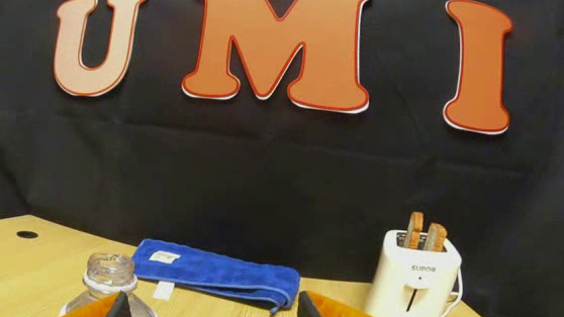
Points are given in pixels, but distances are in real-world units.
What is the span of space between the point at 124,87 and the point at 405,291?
675 mm

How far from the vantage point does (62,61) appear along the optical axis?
64.1 cm

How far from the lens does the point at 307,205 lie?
590 mm

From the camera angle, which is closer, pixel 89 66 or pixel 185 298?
pixel 185 298

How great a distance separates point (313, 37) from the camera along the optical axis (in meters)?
0.57

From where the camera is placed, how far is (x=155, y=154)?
615 mm

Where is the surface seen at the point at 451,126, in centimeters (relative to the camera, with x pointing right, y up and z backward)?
(31.6, 6.4, -54.1)

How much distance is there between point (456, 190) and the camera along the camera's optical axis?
0.55 meters

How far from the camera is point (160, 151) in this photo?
61.3 cm

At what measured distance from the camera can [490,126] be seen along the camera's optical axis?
0.53 meters

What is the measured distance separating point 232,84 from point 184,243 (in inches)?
14.69

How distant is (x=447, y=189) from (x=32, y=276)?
28.97 inches

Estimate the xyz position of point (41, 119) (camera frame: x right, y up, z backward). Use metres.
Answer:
(-0.596, 0.114, -0.652)

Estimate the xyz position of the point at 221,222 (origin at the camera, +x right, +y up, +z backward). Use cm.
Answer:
(-11.3, -14.1, -60.9)

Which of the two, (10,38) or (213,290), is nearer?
(213,290)

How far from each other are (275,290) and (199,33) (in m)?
0.55

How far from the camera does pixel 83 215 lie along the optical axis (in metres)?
0.65

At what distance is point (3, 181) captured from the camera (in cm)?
66.4

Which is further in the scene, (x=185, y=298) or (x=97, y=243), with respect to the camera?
(x=97, y=243)

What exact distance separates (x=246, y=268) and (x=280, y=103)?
336mm

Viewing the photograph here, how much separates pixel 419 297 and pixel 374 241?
7.87 inches
